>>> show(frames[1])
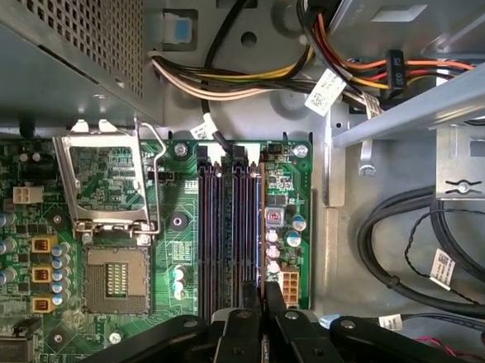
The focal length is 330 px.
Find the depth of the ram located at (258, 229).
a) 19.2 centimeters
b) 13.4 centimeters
a
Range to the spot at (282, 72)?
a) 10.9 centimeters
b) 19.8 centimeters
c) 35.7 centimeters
b
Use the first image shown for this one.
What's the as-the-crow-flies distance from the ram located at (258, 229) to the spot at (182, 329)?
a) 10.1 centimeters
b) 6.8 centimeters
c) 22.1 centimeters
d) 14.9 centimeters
a
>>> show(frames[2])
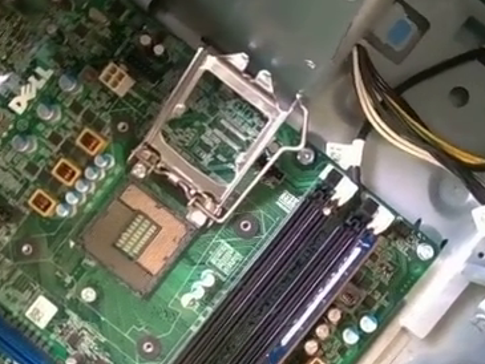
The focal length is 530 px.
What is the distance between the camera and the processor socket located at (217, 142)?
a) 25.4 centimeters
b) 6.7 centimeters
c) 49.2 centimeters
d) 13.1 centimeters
a
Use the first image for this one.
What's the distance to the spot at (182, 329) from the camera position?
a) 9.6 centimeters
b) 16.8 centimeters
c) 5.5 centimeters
a
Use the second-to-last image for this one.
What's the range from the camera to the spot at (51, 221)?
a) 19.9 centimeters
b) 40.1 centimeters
a
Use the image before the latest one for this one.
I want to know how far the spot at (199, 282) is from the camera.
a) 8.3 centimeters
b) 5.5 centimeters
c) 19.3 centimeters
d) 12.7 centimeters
c
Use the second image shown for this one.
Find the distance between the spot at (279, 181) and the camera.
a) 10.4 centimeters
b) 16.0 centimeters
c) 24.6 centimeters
c
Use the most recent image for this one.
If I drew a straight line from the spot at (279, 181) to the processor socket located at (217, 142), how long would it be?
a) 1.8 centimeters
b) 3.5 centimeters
b
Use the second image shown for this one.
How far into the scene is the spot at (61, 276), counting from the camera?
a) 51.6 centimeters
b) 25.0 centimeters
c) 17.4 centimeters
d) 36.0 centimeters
b
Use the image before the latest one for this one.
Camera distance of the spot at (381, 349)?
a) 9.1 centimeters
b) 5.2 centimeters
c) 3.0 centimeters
a
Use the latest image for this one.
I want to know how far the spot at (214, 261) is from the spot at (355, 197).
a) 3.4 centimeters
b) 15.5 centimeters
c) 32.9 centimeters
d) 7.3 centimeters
d
